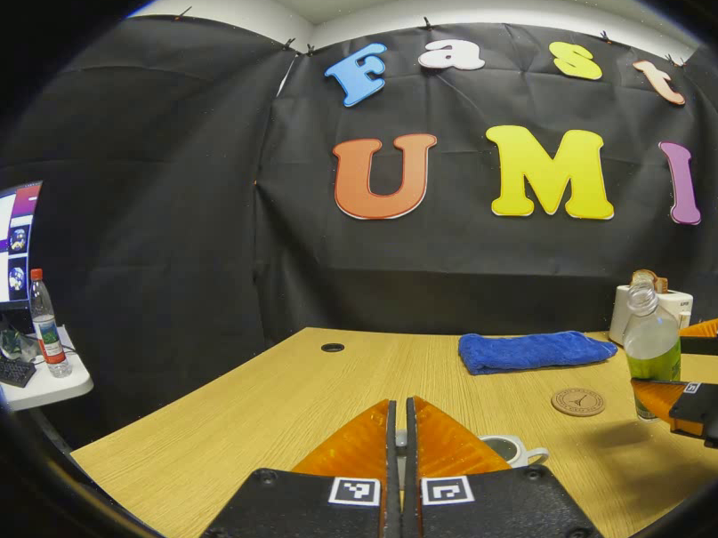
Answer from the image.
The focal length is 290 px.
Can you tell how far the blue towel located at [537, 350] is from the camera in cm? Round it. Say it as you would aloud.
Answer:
forty-seven centimetres
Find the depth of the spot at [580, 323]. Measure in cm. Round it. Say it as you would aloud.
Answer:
fifty-six centimetres
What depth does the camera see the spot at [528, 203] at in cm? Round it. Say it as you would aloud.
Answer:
sixty-two centimetres
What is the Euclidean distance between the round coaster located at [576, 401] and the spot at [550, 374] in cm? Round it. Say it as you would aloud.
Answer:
twelve centimetres
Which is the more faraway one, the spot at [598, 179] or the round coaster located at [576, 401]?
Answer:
the spot at [598, 179]
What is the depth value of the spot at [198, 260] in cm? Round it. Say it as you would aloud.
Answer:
seventy-seven centimetres
